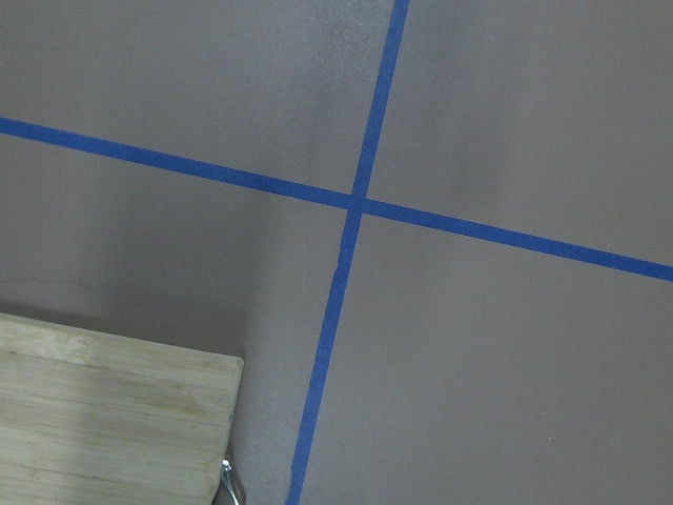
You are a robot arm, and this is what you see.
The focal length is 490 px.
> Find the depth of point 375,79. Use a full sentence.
Point 375,79 has a depth from the camera of 32.7 cm.
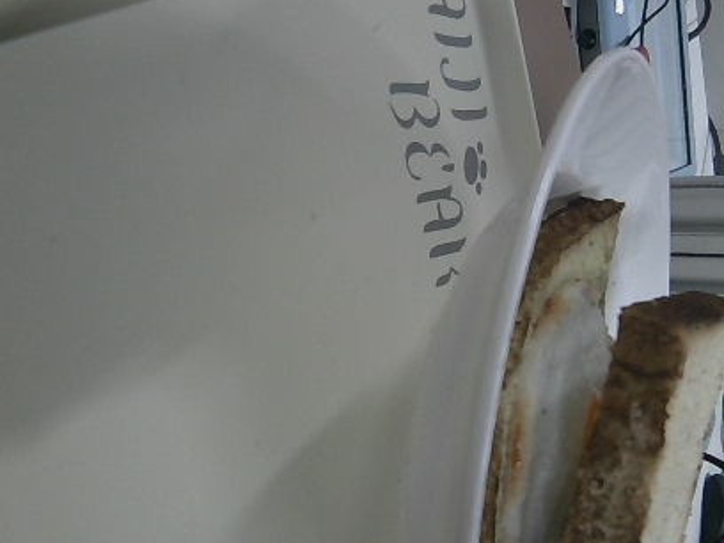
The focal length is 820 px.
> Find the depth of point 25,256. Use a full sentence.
Point 25,256 has a depth from the camera of 17.2 cm.
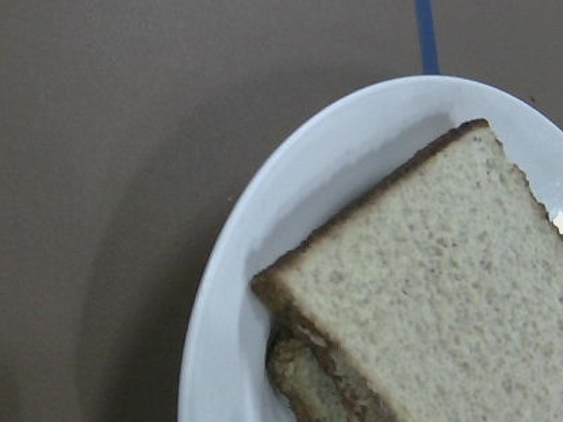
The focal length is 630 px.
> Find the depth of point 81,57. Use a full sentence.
Point 81,57 has a depth from the camera of 19.9 cm.
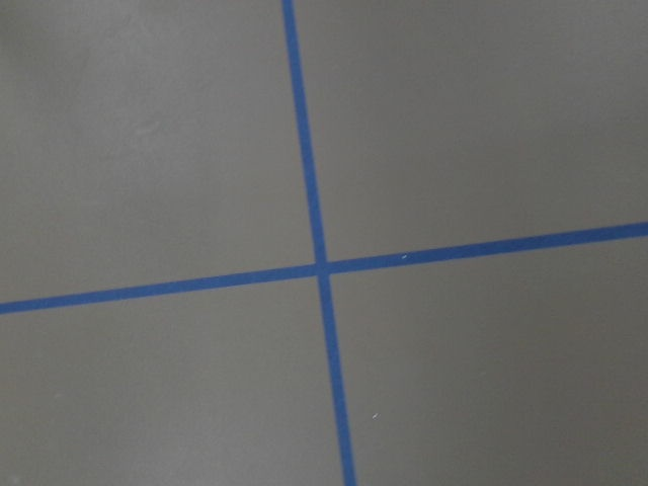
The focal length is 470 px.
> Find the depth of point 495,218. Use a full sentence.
Point 495,218 has a depth from the camera of 35.7 cm.
